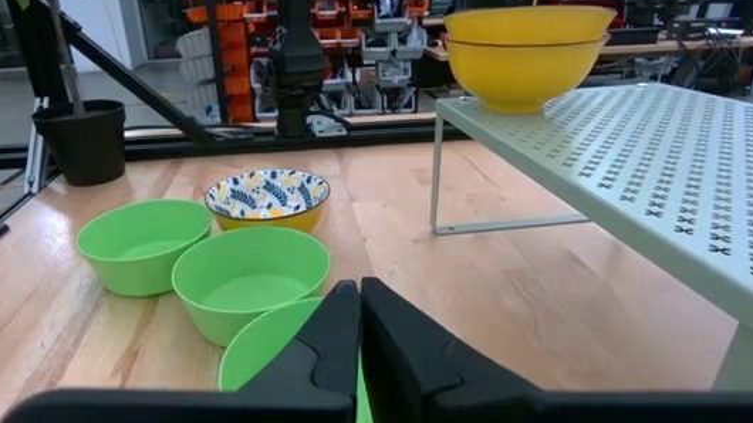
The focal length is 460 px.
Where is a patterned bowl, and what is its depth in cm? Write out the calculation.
Location: (267, 196)
Edge pixels: (205, 197), (324, 201)
Size in the image = √((324 − 205)² + (201 − 197)²) = 119 px
Real size ≈ 11.8 cm
Distance = focal length × real size ÷ size in the image = 460 × 11.8 ÷ 119 = 45.6 cm
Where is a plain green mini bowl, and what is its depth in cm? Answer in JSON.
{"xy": [138, 237], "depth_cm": 46.7}
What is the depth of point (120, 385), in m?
0.306
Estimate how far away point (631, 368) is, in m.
0.299
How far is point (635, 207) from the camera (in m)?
0.206
